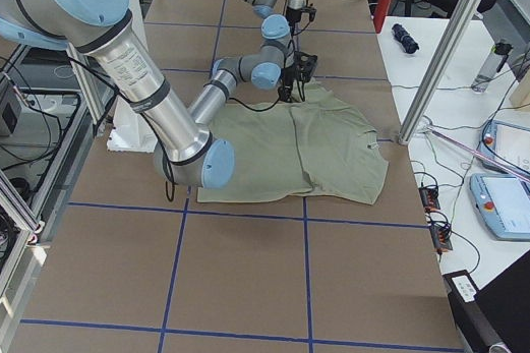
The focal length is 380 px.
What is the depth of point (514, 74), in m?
1.831
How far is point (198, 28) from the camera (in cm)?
194.6
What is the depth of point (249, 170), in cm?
136.1
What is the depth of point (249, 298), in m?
1.076
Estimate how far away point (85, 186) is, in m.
1.311
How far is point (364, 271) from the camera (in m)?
1.130
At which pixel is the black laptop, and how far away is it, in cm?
(516, 315), 89.5 cm
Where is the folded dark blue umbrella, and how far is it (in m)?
(406, 40), 2.004 m
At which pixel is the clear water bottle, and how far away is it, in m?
(490, 67), 1.833 m
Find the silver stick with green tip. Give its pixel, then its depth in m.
(501, 163), 1.477 m
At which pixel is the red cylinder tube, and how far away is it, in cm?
(383, 5), 197.5 cm
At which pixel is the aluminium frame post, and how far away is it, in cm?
(455, 28), 107.3 cm
